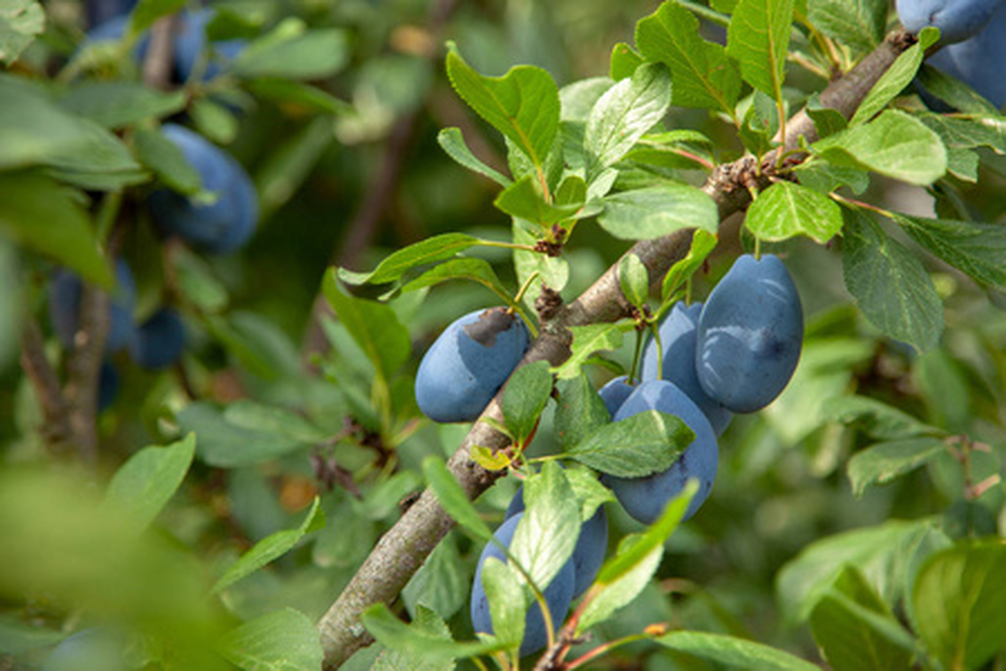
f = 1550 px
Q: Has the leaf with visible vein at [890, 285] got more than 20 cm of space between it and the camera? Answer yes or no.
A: yes
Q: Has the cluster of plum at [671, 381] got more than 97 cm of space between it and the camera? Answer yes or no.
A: no
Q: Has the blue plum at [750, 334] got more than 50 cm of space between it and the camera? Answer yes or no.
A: no
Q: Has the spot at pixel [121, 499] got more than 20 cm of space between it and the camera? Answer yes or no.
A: yes
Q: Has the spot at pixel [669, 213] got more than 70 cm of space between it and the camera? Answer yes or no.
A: no
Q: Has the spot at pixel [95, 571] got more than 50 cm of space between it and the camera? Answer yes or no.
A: no
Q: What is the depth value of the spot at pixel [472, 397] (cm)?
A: Depth: 38.7 cm.
